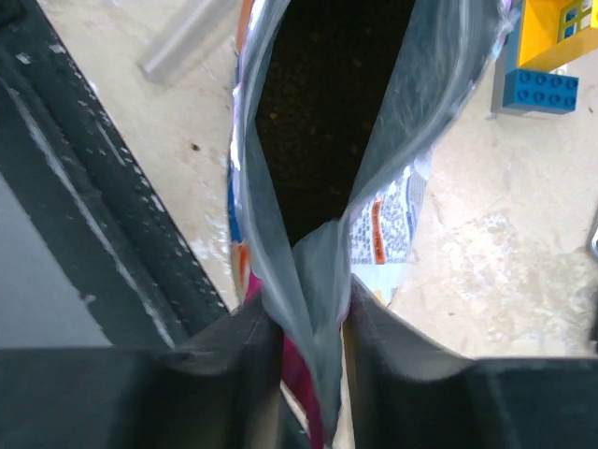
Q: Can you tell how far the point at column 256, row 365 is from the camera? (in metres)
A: It's roughly 0.083 m from the lens.
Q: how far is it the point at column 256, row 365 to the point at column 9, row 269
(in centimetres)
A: That's roughly 40.6 cm.
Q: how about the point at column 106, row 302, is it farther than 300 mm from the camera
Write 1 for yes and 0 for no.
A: 1
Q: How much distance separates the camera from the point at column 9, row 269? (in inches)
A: It's about 15.4 in away.
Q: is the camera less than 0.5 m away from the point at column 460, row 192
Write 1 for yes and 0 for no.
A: 1
